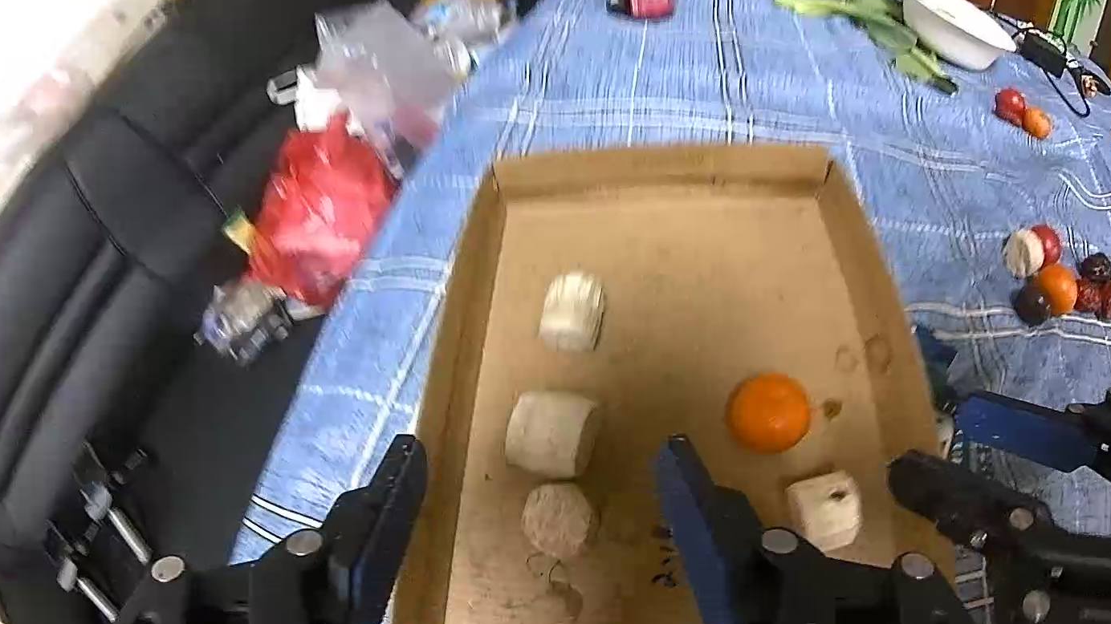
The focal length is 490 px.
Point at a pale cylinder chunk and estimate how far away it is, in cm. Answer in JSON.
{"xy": [551, 435], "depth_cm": 18.2}
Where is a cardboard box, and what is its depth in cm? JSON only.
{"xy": [734, 261], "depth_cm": 24.9}
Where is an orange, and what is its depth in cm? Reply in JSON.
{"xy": [769, 413], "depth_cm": 17.5}
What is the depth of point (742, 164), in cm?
25.3
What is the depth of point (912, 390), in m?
0.166
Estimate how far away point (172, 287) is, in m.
0.724
